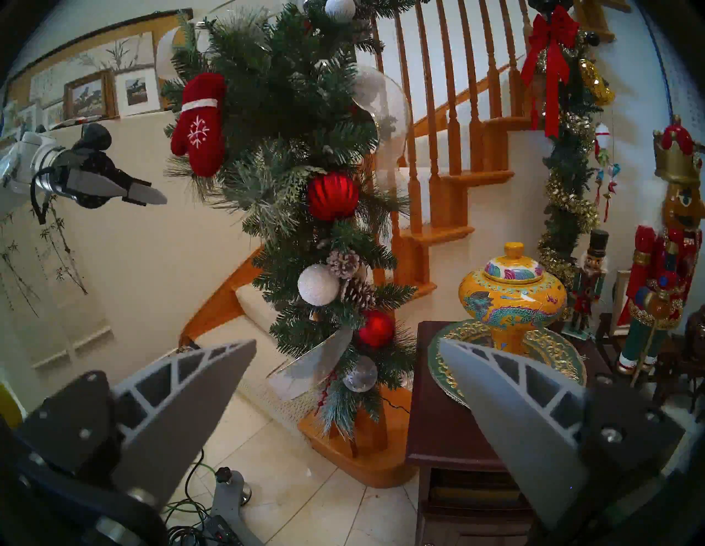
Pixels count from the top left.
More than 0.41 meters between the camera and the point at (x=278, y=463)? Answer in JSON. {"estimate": true}
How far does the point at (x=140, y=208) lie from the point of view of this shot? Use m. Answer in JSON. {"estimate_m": 1.322}
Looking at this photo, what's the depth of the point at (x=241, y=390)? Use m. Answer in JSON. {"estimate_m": 1.345}
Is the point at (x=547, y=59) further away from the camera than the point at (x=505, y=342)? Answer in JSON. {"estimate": true}
